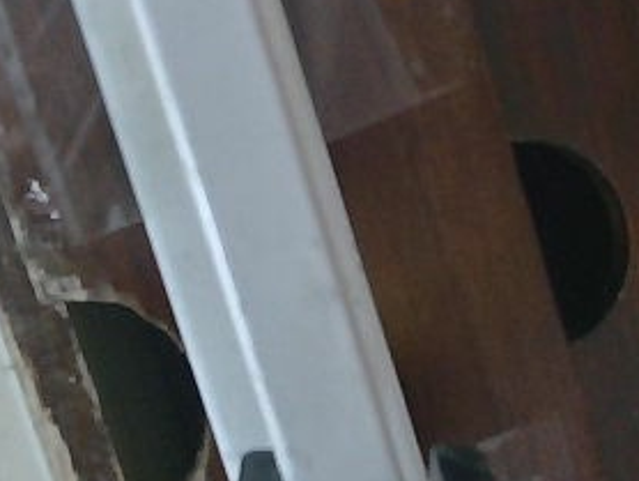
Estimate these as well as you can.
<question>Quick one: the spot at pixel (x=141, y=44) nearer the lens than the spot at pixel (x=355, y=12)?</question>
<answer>Yes.</answer>
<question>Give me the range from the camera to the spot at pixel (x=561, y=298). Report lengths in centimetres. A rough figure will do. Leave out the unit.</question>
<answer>20</answer>
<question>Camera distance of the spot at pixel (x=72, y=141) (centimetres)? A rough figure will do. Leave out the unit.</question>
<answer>18</answer>
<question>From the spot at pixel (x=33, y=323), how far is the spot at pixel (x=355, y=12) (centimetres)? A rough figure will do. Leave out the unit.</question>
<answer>8</answer>
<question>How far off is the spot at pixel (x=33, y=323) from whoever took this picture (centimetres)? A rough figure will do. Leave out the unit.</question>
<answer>19</answer>
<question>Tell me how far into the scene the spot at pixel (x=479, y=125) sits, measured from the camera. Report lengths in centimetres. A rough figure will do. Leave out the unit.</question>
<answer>19</answer>
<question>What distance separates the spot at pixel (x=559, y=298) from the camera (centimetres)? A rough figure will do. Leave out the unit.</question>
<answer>20</answer>
